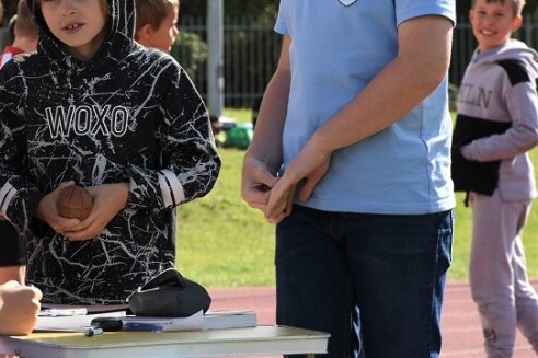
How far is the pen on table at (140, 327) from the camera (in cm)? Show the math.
Endpoints: (123, 326), (164, 327)
True span ≈ 9.3 cm
Span in the image = √((164 - 123)² + (327 - 326)²) = 41 px
Focal length ≈ 2250 px
Depth = focal length · true span / span in the image = 2250 · 9.3 / 41 = 510.4 cm
